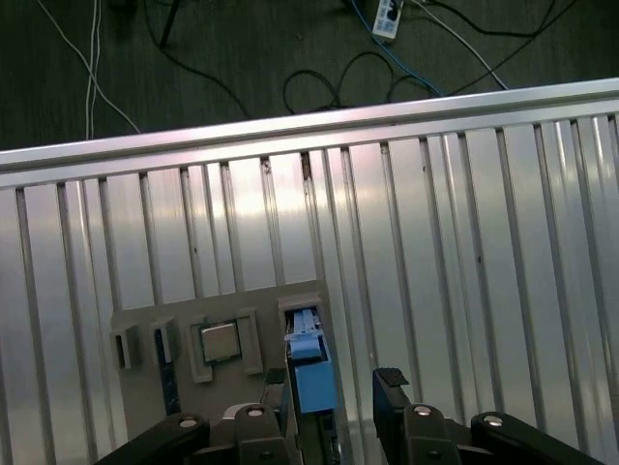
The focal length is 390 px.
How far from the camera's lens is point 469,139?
387 millimetres

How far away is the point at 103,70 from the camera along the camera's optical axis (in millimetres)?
1212

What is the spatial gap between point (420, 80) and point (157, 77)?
84.5 centimetres

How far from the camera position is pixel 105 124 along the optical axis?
120.5 cm

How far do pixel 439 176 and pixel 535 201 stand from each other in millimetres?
102

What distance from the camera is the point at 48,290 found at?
0.368m

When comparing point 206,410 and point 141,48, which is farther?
point 141,48

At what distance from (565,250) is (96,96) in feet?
4.351

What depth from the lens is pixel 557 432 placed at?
38.0cm

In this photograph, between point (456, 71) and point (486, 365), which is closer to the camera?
point (486, 365)

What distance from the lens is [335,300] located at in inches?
14.80

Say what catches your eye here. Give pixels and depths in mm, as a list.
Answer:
- small square chip (221, 341): 355 mm

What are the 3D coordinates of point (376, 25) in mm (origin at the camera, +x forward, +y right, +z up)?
(1225, 224, 679)

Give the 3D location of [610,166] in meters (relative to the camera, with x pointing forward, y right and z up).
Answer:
(0.392, 0.313, 0.073)

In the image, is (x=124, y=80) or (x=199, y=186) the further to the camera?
(x=124, y=80)

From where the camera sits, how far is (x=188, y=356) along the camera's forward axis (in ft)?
1.184

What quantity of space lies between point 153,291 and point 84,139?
1064mm

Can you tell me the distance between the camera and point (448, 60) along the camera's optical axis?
1247 mm
